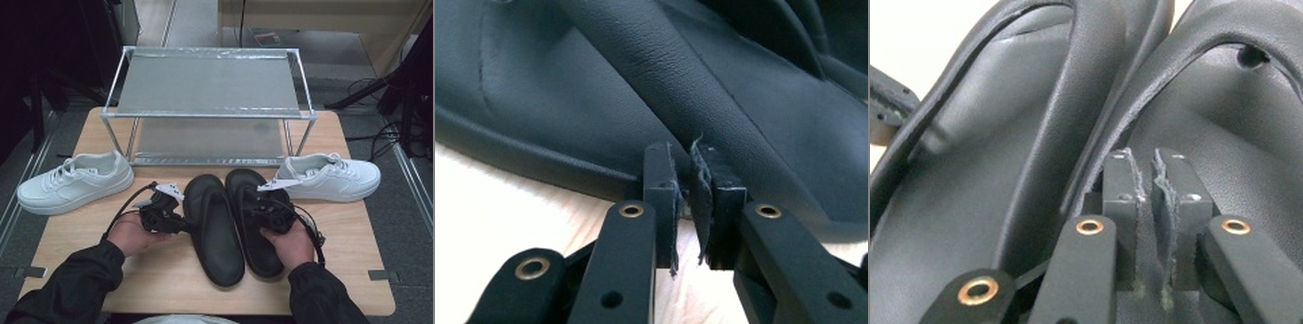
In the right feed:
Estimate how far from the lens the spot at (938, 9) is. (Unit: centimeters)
I'd estimate 26.3 centimeters.
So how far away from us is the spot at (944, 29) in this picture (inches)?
Roughly 9.9 inches.
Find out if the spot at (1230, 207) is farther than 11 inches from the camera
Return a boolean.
false
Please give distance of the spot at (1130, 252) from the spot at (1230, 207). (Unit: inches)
About 2.5 inches, straight-line.
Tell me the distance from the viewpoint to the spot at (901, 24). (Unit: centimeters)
27.0 centimeters.
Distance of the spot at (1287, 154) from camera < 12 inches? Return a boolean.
true
